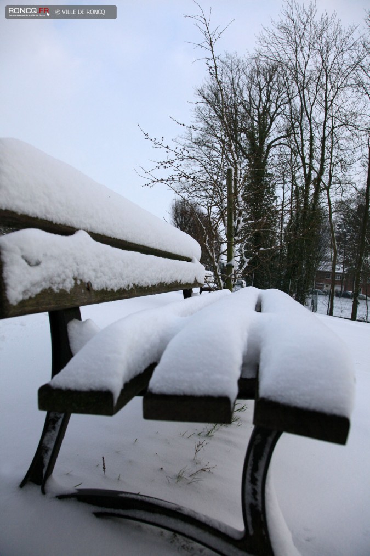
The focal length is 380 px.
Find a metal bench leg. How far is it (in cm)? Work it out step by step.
Location: (53, 417)
Edge pixels: (43, 492), (67, 310)
Span in pixels = √((67 - 43)² + (492 - 310)²) = 184 px
True span ≈ 40.0 cm
Distance from the camera = focal length × true span / span in pixels = 380 × 40.0 / 184 = 82.6 cm
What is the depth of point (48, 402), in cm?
54.8
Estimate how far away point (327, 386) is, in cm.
48.3
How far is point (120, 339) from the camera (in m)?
0.590
